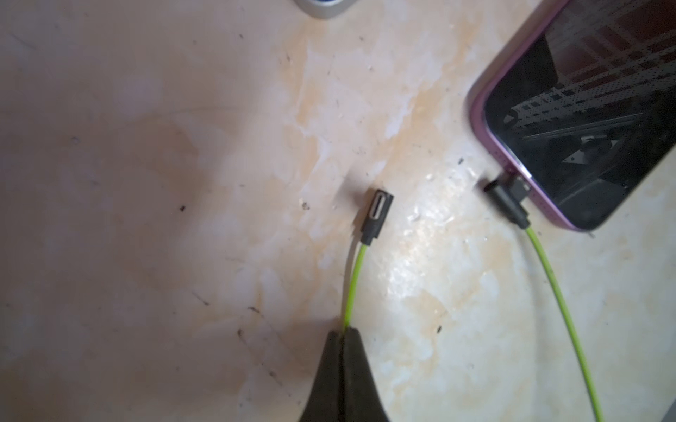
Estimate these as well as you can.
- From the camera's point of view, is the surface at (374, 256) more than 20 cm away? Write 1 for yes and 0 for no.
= 0
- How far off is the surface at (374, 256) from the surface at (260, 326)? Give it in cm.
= 5.3
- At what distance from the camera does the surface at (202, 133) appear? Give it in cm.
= 8.6
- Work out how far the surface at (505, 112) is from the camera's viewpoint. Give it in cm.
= 8.8
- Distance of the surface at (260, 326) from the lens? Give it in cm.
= 9.5
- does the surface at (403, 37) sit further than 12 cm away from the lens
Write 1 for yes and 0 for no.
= 0
